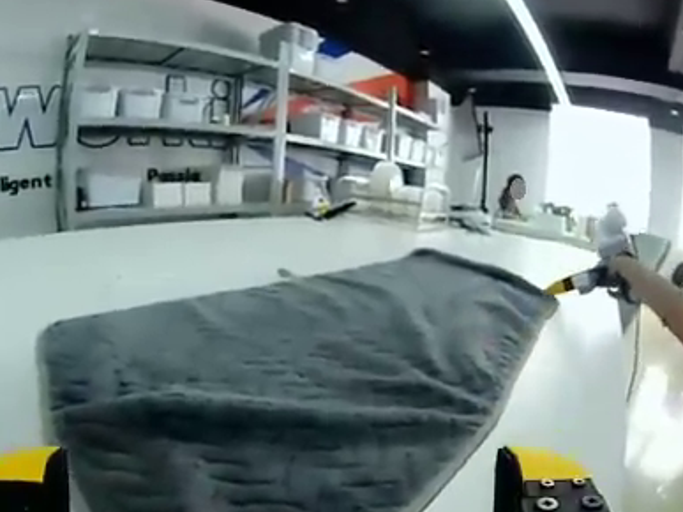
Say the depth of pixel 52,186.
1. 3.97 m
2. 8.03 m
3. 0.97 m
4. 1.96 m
4. 1.96 m
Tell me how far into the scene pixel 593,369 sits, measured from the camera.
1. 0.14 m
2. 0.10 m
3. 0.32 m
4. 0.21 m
3. 0.32 m
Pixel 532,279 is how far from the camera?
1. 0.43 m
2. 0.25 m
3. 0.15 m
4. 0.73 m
4. 0.73 m
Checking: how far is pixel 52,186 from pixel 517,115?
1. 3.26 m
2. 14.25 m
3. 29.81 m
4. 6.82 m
4. 6.82 m
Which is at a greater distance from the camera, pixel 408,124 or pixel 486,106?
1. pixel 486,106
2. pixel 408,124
1. pixel 486,106
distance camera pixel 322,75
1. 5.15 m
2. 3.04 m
2. 3.04 m
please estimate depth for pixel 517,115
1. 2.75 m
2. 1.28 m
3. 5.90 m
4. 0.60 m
3. 5.90 m
